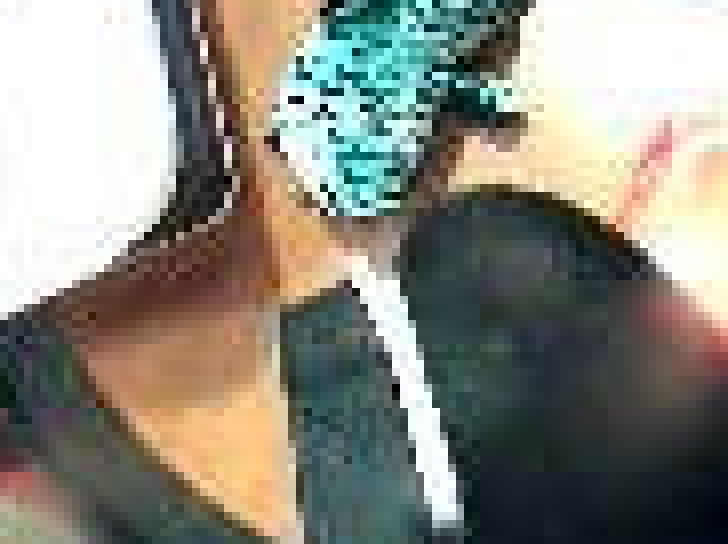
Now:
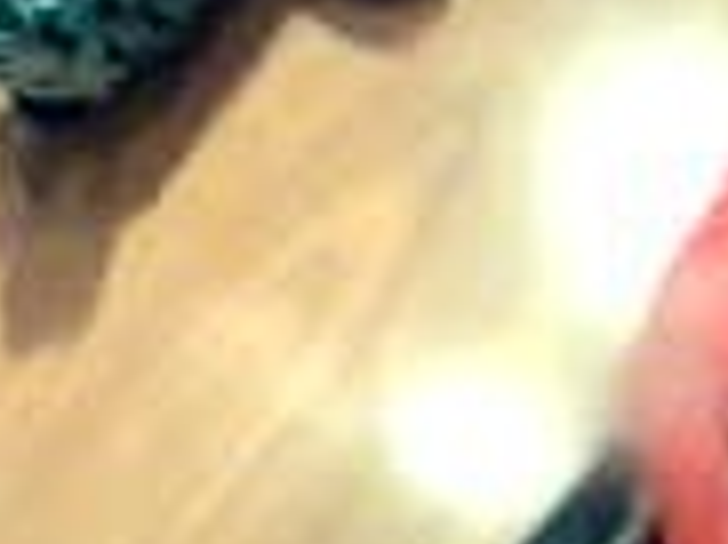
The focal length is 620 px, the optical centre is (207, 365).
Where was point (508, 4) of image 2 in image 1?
[549, 124]
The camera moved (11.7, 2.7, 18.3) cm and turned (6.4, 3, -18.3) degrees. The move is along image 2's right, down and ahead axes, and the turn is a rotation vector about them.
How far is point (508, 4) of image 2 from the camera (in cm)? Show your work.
In image 1: (549, 124)
Lens distortion: too large to triangulate
Estimated depth ≈ 8.2 cm
